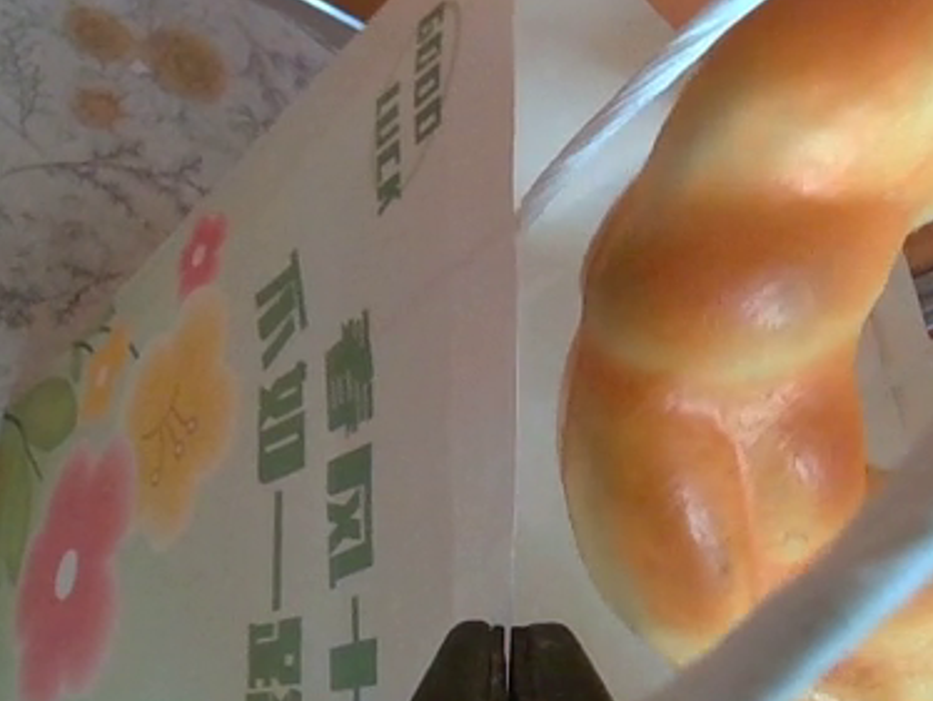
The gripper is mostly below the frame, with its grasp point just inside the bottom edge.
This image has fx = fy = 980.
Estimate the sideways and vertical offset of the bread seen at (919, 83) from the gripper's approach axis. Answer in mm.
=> 44 mm to the right and 50 mm up
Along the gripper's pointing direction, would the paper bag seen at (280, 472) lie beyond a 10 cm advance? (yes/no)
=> No
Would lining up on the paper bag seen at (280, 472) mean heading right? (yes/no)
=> No
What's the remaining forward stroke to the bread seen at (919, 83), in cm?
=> 3.5 cm
